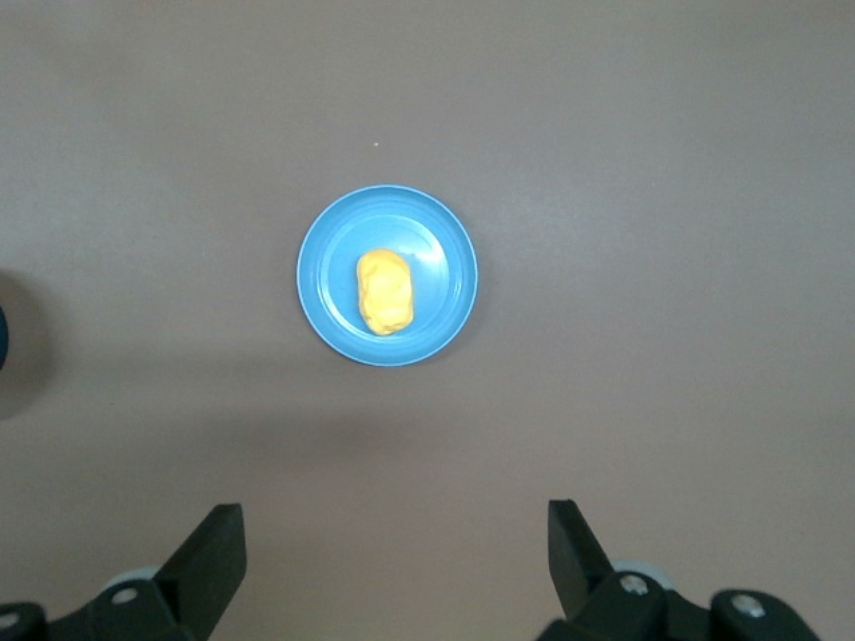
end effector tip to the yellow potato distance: 39.1 cm
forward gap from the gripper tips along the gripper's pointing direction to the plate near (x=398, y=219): 42.9 cm
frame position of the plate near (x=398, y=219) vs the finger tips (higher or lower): Higher
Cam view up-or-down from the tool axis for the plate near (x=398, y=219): Up
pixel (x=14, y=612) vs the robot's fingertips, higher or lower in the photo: Lower
